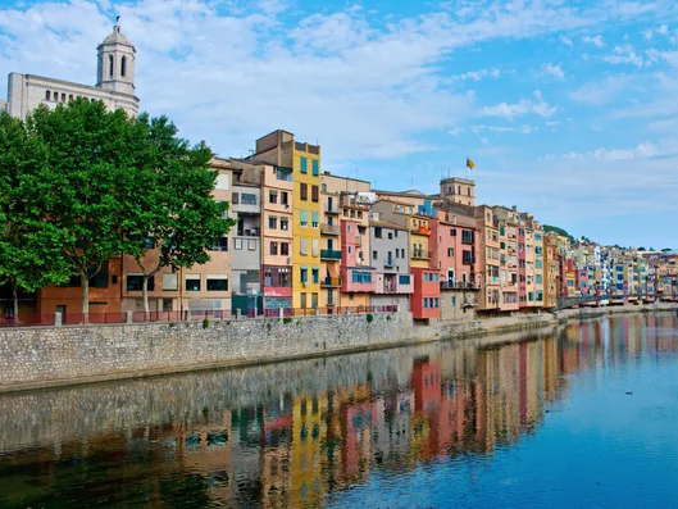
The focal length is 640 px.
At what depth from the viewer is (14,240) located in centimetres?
3655

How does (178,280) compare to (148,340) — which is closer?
(148,340)

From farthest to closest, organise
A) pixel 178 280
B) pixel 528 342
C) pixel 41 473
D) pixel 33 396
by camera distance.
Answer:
pixel 528 342 > pixel 178 280 > pixel 33 396 > pixel 41 473

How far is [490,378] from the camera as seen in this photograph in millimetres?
42592

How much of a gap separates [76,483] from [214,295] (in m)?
29.4

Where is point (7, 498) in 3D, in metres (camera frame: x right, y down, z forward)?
(-9.78, 7.18, 19.21)

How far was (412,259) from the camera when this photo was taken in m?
70.9

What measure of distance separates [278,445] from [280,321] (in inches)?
933

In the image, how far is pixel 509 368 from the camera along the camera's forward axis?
47534 millimetres

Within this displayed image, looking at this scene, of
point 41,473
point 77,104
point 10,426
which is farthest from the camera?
point 77,104

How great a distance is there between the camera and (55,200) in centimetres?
3659

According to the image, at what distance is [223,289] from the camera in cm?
5006

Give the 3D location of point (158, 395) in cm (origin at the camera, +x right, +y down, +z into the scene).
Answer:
(-961, 751, 3451)

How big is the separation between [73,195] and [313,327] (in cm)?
2198

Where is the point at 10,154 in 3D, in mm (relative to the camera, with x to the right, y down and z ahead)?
(-17900, -5455, 35578)

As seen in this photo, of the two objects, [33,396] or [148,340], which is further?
[148,340]

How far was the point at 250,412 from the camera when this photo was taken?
31.4 m

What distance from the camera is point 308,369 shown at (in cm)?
4484

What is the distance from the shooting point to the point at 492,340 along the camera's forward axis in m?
70.9

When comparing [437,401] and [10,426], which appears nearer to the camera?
[10,426]

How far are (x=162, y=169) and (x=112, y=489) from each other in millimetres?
26791

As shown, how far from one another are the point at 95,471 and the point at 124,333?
17863 millimetres

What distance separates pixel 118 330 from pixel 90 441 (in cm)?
1391
